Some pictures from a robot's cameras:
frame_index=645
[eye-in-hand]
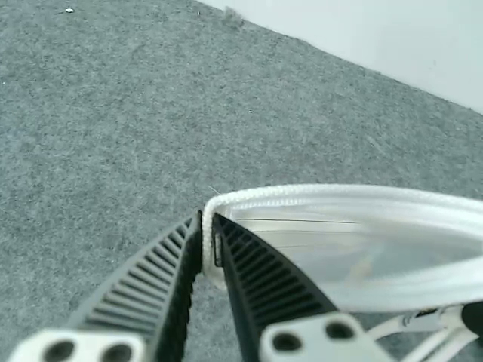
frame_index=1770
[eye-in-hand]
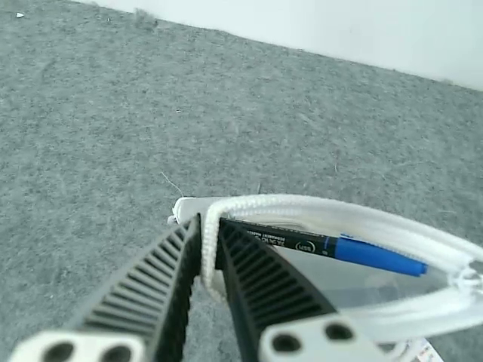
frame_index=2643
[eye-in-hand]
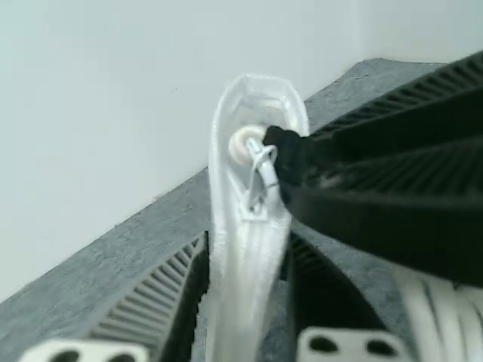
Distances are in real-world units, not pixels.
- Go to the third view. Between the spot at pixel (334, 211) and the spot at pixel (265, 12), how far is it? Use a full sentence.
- The straight-line distance between the spot at pixel (265, 12) and the spot at pixel (334, 211) is 52.9 cm.
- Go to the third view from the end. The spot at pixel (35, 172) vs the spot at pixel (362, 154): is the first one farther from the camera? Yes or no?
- No.
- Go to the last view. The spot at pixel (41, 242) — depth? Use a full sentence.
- Measured from the camera, the spot at pixel (41, 242) is 42.8 cm away.
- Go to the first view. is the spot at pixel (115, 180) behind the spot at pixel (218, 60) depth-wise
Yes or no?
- No.
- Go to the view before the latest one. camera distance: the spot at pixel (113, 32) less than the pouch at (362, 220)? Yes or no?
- No.
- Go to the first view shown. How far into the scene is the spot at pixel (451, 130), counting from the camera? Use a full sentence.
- The distance between the camera and the spot at pixel (451, 130) comes out to 38.6 cm.
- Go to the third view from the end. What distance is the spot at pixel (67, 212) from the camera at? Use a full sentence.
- The spot at pixel (67, 212) has a depth from the camera of 29.5 cm.
